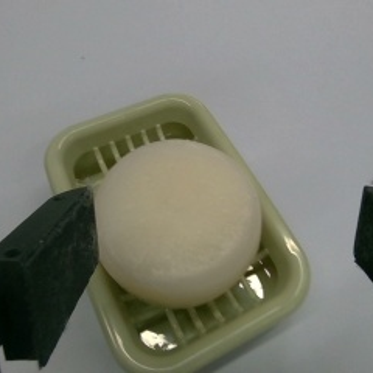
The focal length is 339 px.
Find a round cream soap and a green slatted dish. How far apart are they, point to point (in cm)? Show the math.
Round cream soap: pixel (176, 219), depth ≈ 12.4 cm
Green slatted dish: pixel (285, 257), depth ≈ 14.1 cm
Difference in the image plane ≈ 4.8 cm
Depth difference = 14.1 - 12.4 = 1.7 cm
Straight-line distance = √(difference in the image plane² + depth difference²) = √(4.8² + 1.7²) = 5.1 cm
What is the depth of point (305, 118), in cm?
21.6
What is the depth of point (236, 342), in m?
0.124
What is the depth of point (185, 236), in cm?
12.1
